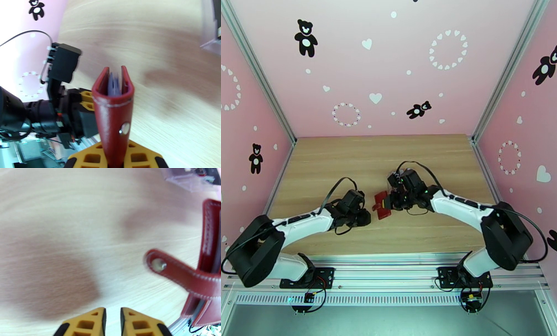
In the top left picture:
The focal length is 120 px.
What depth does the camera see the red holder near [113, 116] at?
4.5 centimeters.
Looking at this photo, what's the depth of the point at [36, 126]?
14.6 centimeters.
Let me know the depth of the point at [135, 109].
19.9 centimeters.
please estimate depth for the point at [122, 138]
5.1 centimeters.
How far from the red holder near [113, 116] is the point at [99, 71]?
22.3 centimeters.
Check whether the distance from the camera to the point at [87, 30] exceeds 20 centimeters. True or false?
True.
